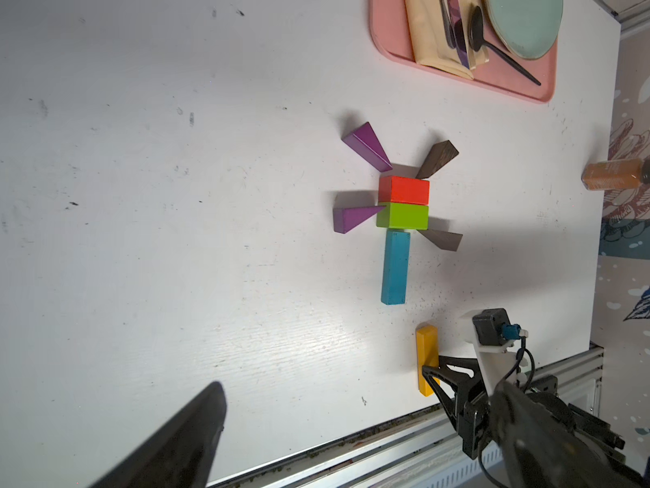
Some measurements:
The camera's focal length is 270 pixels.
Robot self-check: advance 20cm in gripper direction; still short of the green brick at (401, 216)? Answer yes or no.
Yes

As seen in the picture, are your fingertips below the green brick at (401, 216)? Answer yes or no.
Yes

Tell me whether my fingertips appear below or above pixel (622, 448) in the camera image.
Above

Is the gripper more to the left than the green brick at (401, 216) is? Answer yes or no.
Yes

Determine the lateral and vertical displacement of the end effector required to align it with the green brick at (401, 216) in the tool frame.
Right 5.4cm / down 4.1cm

